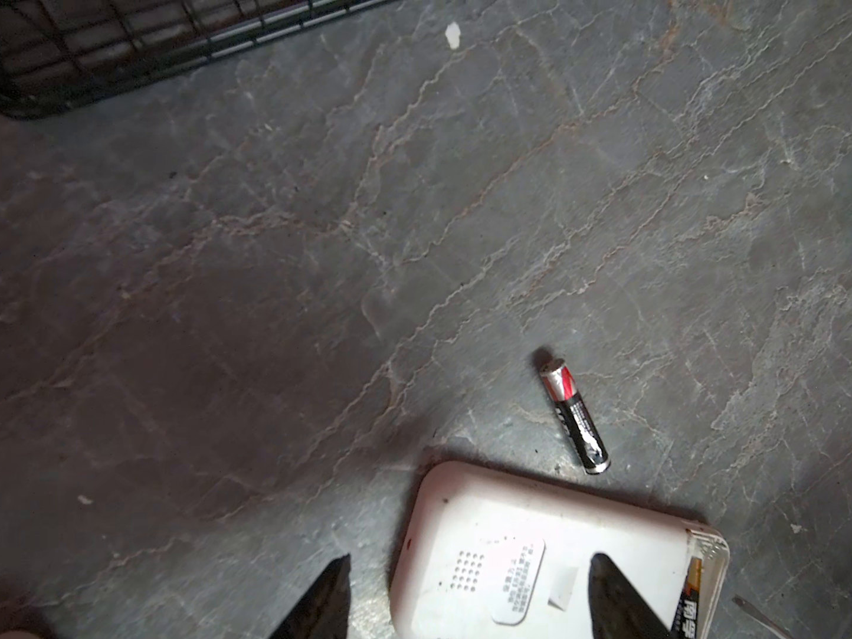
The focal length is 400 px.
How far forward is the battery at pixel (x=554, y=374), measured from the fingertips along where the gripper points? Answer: 6.0 centimeters.
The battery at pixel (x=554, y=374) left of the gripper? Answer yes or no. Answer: No.
